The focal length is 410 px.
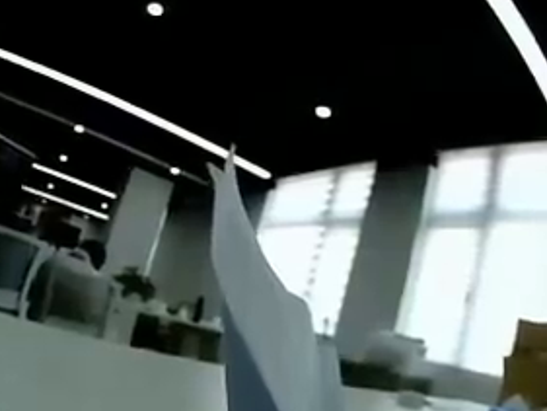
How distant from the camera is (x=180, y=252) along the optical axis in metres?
5.648

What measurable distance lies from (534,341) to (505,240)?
4.470ft

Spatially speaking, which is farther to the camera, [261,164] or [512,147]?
[261,164]

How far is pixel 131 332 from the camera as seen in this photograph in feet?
9.809

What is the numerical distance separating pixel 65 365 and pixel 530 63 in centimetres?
237.0

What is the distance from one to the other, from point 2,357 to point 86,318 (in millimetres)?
1957

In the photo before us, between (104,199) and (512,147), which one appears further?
(104,199)

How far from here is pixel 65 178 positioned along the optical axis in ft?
19.389

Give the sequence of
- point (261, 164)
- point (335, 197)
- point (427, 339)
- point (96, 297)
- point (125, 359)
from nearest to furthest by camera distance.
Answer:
point (125, 359)
point (96, 297)
point (427, 339)
point (335, 197)
point (261, 164)

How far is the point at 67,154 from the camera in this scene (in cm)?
592.5

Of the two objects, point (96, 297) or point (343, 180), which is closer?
point (96, 297)

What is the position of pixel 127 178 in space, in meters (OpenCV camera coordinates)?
(-2.137, -0.470, 5.778)

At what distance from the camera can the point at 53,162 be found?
5.856 meters

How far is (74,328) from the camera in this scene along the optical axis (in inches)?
85.02

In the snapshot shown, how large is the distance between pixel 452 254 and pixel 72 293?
2665 mm

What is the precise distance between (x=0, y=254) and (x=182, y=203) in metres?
4.376

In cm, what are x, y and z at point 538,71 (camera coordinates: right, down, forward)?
(140.1, -83.2, 184.9)

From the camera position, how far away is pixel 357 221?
3911 millimetres

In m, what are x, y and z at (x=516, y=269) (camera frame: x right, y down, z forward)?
(1.671, 0.380, 2.450)

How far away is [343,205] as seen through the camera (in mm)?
4142

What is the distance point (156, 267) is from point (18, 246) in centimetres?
408.5

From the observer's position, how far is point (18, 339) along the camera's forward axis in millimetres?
586

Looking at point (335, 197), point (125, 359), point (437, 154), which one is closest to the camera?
point (125, 359)
